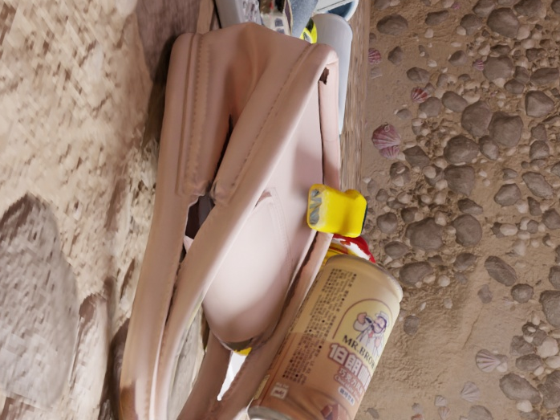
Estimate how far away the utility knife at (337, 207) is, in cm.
48.3
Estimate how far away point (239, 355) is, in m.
0.497
